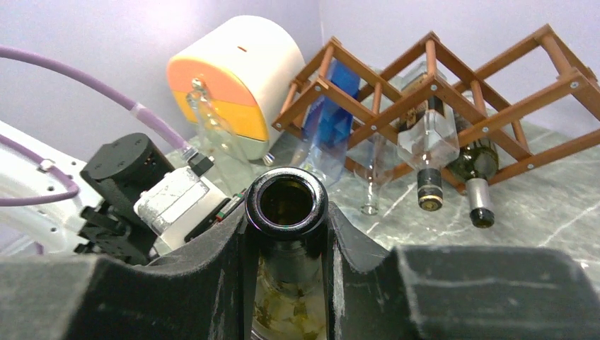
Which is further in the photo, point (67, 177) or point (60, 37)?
point (60, 37)

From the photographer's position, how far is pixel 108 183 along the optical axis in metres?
0.256

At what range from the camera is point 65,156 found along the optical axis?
1.044 ft

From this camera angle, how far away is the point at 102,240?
316 mm

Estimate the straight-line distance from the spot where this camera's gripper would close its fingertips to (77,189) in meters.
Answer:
0.272

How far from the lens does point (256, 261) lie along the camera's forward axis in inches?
5.04

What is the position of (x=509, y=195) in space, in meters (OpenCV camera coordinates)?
(0.349, 0.047, 0.522)

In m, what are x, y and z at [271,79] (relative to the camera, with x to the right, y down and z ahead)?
(-0.061, -0.158, 0.547)

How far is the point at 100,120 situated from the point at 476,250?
0.775 meters

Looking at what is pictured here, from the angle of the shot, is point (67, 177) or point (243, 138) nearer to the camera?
point (67, 177)

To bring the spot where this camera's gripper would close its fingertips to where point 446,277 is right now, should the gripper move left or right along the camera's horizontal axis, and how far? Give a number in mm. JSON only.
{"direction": "right", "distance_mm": 20}

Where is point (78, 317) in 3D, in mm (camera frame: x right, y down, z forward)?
(-26, 17, 35)

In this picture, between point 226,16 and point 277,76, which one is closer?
point 277,76

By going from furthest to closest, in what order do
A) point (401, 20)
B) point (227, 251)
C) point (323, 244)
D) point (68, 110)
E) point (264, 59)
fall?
point (401, 20) > point (68, 110) > point (264, 59) > point (323, 244) > point (227, 251)

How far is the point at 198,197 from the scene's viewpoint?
0.729 ft

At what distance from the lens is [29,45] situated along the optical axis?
1.713 ft

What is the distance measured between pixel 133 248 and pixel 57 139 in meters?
0.465

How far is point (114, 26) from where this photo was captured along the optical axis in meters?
0.590

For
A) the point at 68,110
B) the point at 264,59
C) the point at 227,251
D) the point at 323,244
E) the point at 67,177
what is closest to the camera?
the point at 227,251

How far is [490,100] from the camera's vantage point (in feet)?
1.673

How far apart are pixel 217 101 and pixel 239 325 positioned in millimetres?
515

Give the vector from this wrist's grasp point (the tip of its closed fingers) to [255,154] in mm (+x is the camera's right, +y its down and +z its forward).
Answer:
(-97, -47, 479)

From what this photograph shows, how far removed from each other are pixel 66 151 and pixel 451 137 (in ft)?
2.401

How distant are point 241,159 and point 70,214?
1.120ft

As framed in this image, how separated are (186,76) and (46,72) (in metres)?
0.253

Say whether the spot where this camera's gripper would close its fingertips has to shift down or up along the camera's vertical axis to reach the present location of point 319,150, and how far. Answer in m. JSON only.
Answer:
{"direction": "up", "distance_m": 0.044}

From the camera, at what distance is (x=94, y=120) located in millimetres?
642
